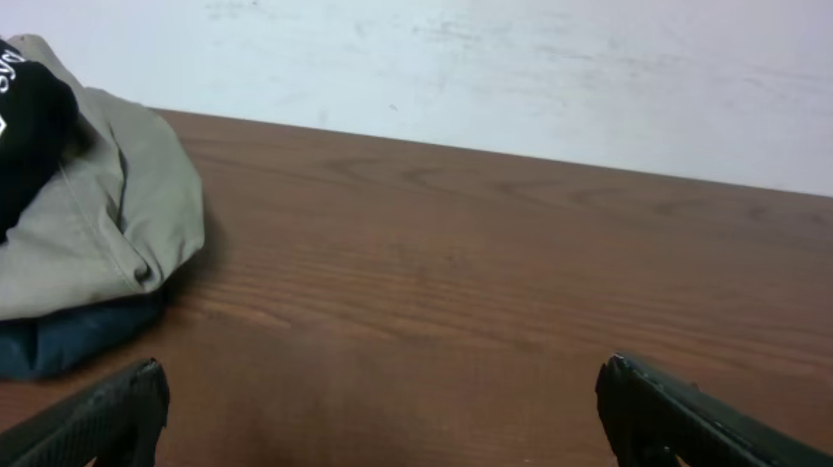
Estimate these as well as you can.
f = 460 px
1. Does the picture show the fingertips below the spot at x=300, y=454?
No.
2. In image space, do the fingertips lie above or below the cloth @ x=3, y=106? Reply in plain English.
The fingertips appear below the cloth @ x=3, y=106 in the image.
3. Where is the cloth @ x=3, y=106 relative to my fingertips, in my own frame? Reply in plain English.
To get to the cloth @ x=3, y=106: 18.8 centimeters to the left, 2.3 centimeters up and 15.4 centimeters forward.
